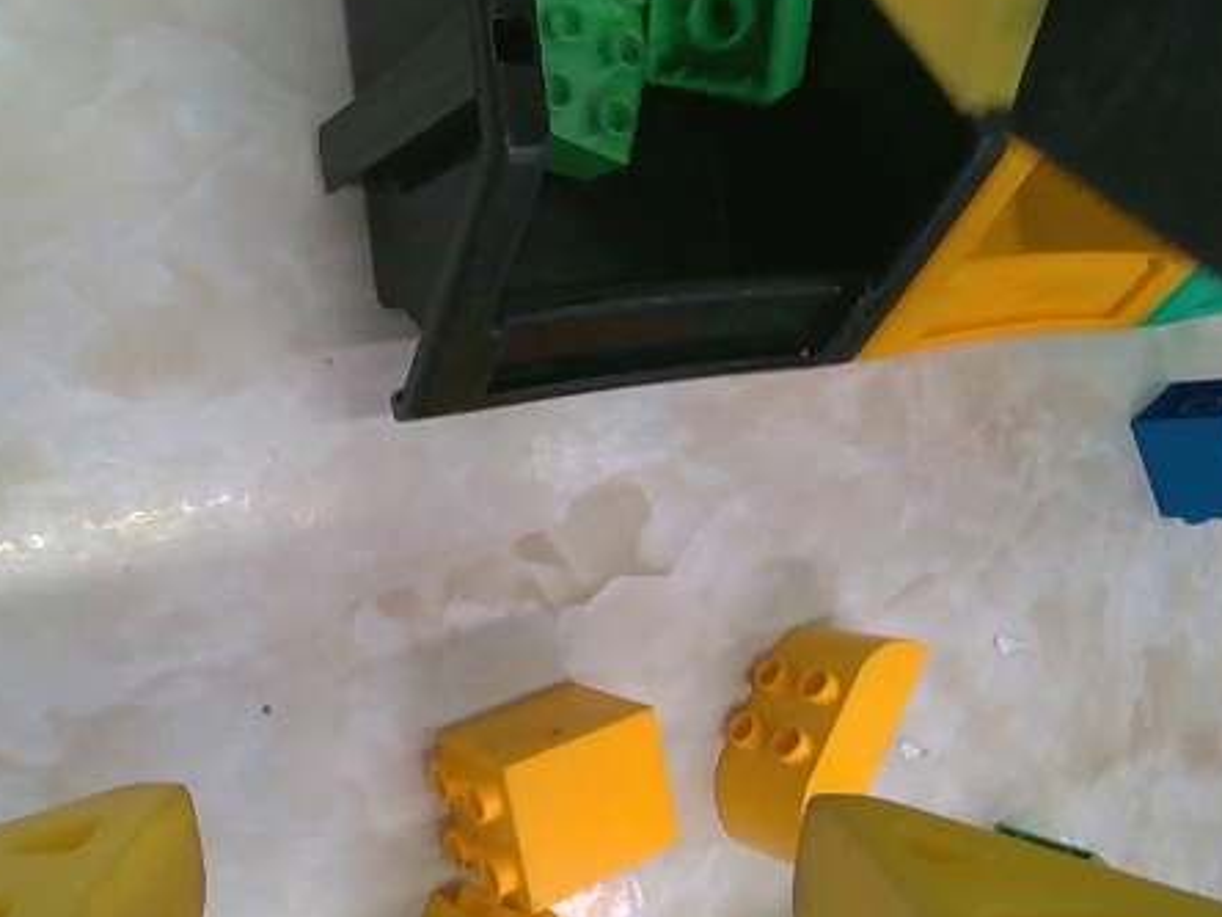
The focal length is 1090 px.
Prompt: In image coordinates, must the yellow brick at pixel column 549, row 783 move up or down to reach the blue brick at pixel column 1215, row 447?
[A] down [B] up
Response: B

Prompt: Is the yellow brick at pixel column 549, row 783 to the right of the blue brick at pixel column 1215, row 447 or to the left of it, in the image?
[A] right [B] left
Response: B

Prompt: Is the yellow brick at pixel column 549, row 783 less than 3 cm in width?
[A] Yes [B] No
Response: B

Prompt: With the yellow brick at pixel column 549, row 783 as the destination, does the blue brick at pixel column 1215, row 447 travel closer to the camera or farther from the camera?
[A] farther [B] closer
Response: B

